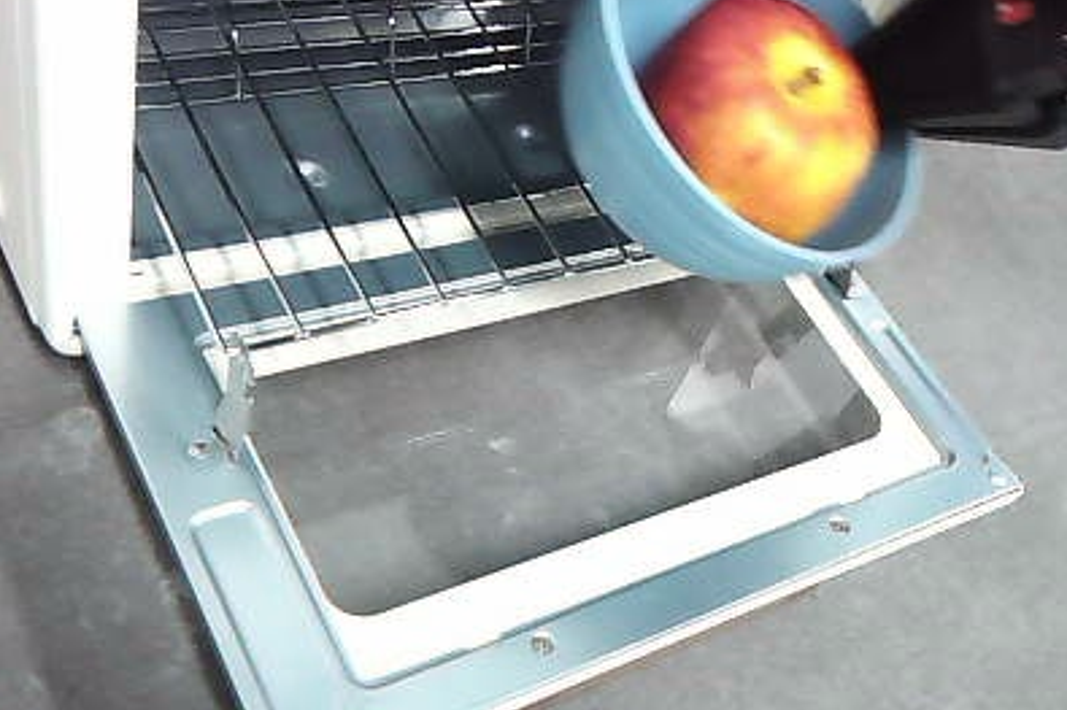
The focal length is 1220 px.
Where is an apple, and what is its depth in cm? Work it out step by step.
Location: (755, 90)
Edges: (685, 24), (853, 192)
Apparent size = sqrt((853 - 685)^2 + (192 - 24)^2) = 238 px
Real size ≈ 7.6 cm
Depth = focal length * real size / apparent size = 1220 * 7.6 / 238 = 39.0 cm
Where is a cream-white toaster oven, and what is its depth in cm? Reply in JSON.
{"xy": [465, 454], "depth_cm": 44.4}
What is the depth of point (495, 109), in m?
0.52
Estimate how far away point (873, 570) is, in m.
0.47
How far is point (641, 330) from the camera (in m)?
0.51
